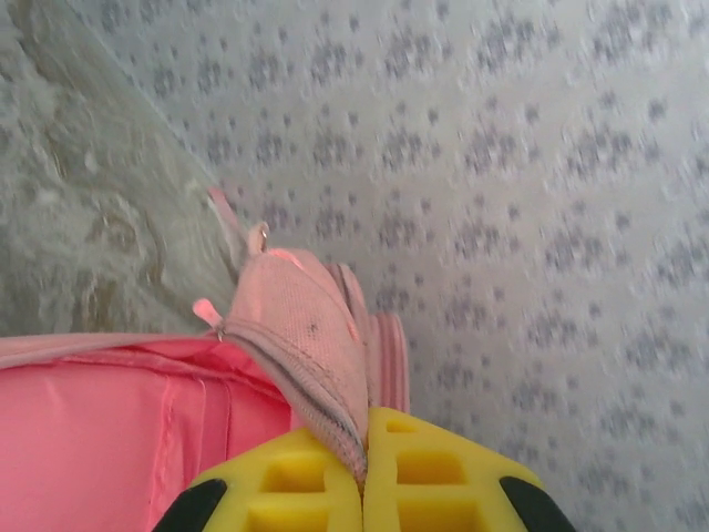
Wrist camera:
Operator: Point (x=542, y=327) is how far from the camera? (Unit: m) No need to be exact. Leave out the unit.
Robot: 0.43
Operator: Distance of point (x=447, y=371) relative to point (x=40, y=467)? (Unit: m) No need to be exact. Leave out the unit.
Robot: 0.39
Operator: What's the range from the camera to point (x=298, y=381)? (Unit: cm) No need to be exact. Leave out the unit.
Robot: 8
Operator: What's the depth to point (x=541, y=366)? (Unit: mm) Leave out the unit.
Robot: 447
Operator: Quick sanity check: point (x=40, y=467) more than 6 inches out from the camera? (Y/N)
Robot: Y
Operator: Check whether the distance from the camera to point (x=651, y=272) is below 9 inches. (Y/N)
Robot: N
